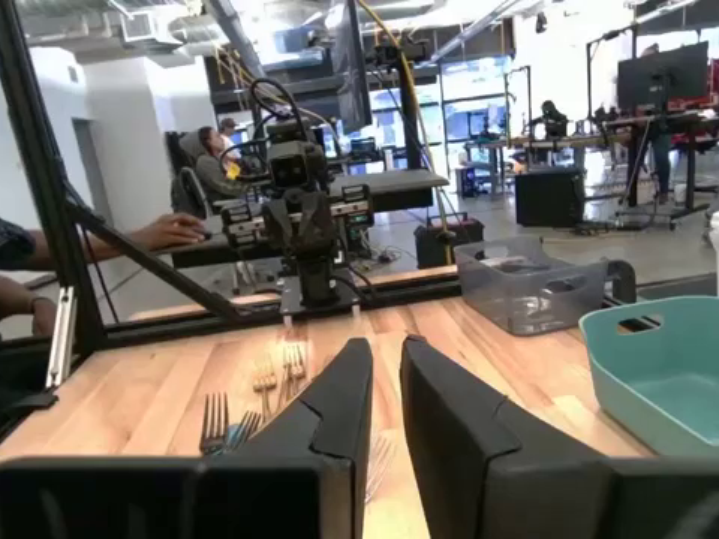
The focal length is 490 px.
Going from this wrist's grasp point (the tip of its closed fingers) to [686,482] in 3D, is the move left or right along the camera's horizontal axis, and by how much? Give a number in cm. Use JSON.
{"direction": "right", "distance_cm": 1.7}

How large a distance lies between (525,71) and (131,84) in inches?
149.72

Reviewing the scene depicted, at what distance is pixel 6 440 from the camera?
19.78 inches

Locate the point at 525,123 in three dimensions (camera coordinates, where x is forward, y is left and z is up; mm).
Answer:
(4800, -1616, 1427)

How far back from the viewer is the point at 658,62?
3.56 m

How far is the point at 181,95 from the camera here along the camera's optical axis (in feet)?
15.30

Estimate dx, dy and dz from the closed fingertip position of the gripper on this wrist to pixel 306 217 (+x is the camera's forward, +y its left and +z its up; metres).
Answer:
(0.456, 0.069, 0.079)

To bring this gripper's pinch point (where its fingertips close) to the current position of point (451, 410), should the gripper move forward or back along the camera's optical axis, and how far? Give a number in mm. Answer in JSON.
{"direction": "back", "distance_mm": 35}

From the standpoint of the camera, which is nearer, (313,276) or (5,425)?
(5,425)

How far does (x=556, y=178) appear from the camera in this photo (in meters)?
4.19

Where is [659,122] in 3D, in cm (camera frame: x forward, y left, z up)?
(367.3, -224.0, 110.0)

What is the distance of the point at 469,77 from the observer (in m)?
4.88

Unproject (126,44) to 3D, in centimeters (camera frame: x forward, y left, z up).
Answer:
(419.1, 204.6, 197.9)

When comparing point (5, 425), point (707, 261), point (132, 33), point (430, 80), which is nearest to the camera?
point (5, 425)

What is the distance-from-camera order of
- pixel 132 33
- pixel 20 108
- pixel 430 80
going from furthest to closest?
pixel 430 80
pixel 132 33
pixel 20 108

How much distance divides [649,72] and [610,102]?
3.373ft

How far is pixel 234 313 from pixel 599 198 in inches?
172.34

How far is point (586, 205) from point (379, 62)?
146.34 inches

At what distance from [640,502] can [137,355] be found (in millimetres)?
755

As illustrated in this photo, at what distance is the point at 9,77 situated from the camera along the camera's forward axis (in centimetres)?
63.9

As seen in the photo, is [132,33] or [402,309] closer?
[402,309]

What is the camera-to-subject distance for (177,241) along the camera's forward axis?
115.5 cm

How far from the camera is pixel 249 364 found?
2.039 ft

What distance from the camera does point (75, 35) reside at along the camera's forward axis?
13.079 ft

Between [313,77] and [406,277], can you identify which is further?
[313,77]

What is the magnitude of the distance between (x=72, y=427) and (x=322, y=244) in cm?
39.3

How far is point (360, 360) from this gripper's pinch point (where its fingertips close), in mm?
19
